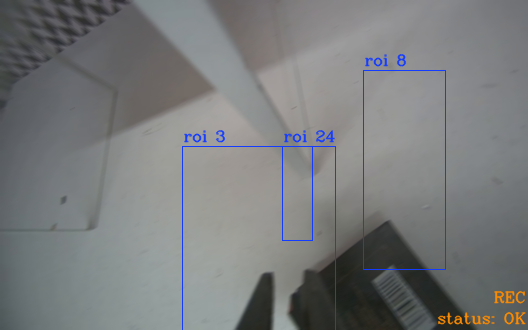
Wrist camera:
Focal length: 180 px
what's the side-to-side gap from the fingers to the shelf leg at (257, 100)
left by 6 mm
